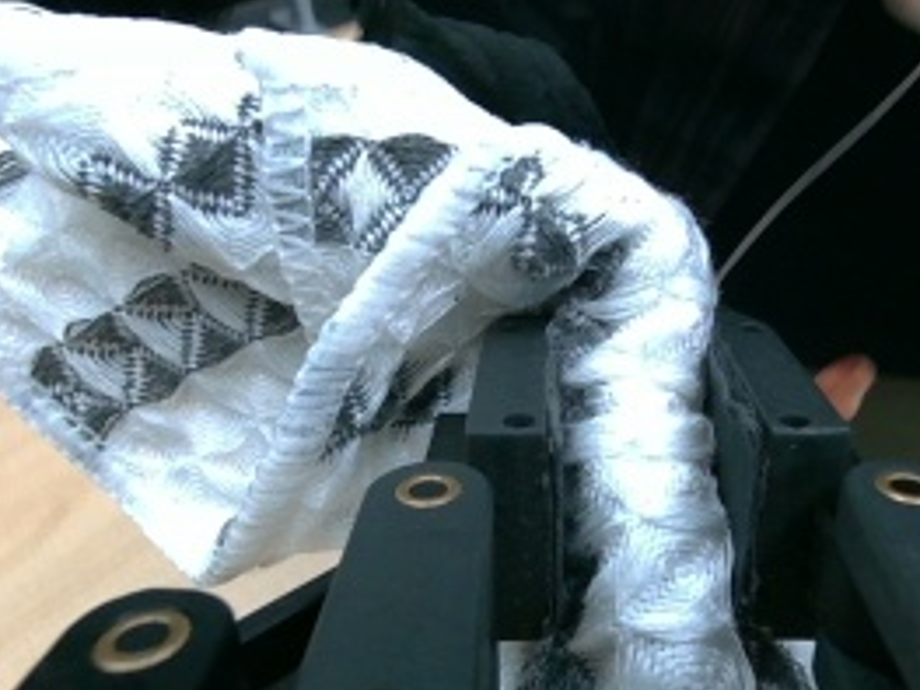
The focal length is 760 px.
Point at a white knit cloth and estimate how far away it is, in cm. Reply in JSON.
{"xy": [218, 229], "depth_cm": 9.2}
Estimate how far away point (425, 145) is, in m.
0.095
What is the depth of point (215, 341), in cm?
10.2
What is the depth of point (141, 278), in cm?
9.6
